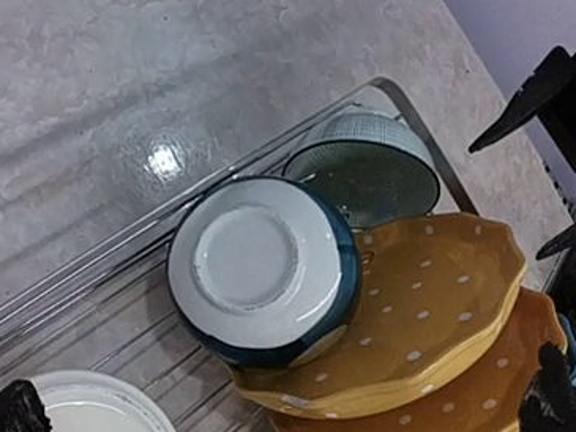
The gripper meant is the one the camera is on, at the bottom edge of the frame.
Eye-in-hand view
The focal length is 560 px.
How much further along its pointing direction must the tool tip go to reach the level of the mustard yellow round plate at (x=442, y=276) in centimetres?
Answer: 19.8 centimeters from the fingertips.
Does reaching the mustard yellow round plate at (x=442, y=276) mean moving the hand left or right?
Answer: Going by the photo, right.
